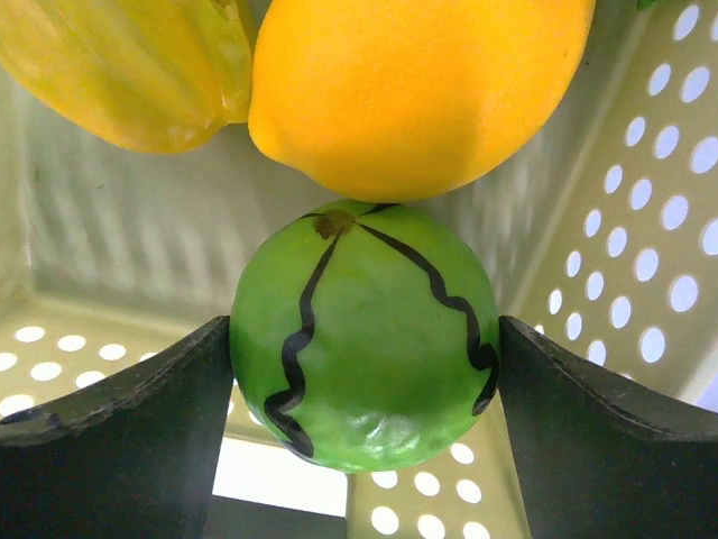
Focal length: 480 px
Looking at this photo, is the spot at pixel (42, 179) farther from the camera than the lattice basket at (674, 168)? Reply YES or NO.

YES.

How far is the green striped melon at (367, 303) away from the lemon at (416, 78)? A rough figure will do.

0.05 metres.

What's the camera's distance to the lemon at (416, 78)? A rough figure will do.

0.10 metres.

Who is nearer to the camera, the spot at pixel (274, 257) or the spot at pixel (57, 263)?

The spot at pixel (274, 257).

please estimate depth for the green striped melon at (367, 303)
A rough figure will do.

0.11 metres.

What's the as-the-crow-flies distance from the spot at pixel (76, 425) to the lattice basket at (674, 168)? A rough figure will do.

0.14 metres.

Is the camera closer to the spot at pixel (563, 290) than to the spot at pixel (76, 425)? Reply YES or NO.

NO.

